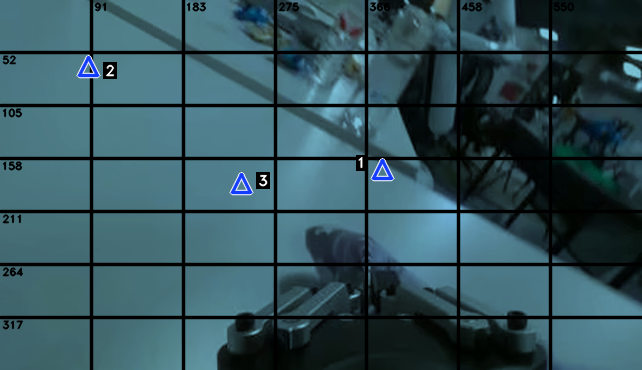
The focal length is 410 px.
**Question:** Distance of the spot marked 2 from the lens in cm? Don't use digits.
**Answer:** Forty centimetres.

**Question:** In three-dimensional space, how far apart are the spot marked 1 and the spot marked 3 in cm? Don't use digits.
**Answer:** Twenty-six centimetres.

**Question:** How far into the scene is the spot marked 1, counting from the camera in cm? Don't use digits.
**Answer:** Fifty-seven centimetres.

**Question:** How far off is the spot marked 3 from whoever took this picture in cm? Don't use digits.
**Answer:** Thirty-seven centimetres.

